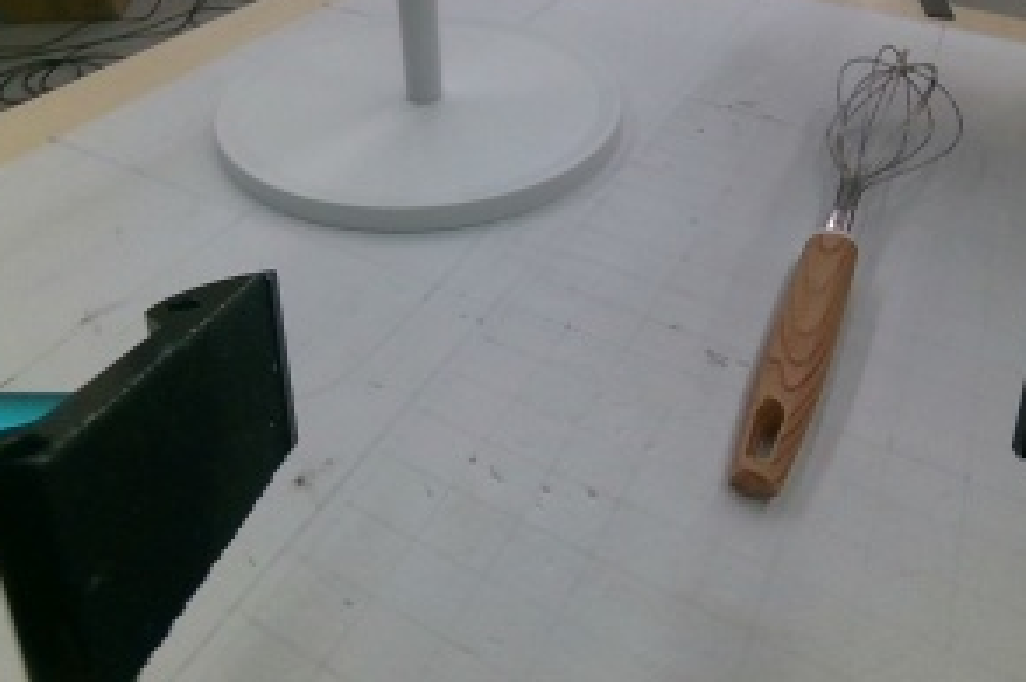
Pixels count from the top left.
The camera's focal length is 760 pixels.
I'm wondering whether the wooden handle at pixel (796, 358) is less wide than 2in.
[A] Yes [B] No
A
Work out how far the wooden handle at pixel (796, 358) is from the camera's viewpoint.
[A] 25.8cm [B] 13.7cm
A
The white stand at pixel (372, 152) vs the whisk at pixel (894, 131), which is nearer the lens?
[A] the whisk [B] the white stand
B
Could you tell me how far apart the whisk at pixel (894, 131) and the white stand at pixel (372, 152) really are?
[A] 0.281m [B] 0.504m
A
